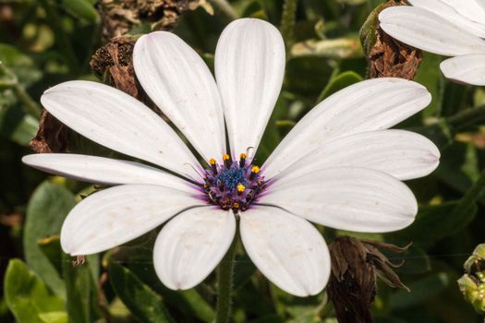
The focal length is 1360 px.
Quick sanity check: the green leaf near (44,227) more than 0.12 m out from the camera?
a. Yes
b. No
a.
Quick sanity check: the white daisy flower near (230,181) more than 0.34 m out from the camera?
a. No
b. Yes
a.
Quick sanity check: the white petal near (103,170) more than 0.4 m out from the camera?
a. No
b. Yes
a.
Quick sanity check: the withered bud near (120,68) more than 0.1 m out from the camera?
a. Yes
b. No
a.
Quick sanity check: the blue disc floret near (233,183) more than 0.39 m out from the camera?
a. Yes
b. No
b.
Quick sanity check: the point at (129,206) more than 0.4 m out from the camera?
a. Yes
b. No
b.
